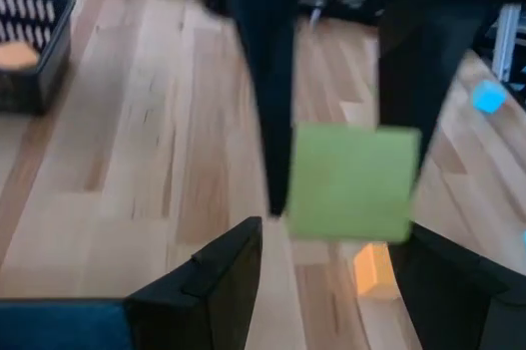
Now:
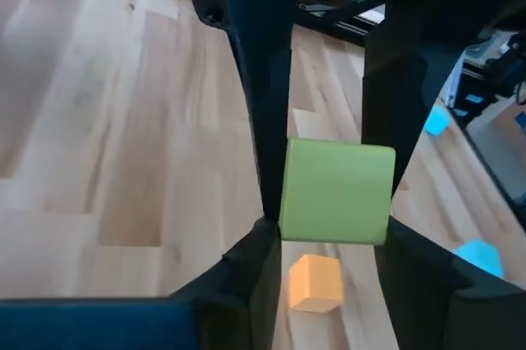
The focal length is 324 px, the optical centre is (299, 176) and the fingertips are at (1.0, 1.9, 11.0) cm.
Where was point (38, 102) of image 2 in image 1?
[114, 121]
